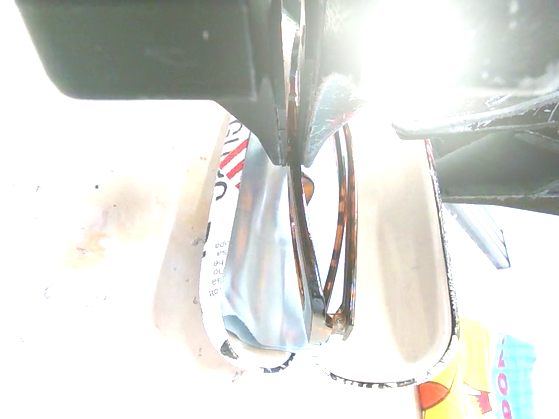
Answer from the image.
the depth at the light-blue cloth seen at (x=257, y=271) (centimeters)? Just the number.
13.3

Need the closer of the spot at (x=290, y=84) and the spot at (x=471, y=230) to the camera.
spot at (x=290, y=84)

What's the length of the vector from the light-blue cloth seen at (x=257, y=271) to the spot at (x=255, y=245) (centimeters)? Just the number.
1.0

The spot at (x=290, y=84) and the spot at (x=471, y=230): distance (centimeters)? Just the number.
46.3

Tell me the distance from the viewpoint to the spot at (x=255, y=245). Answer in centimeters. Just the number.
13.6

